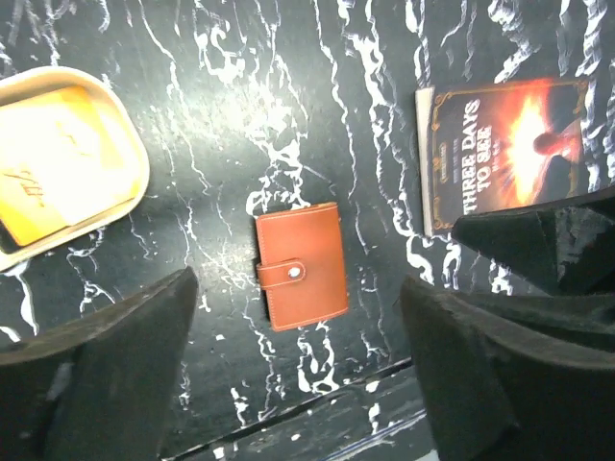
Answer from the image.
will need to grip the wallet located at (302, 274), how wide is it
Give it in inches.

3.1 inches

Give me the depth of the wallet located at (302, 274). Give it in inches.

12.9 inches

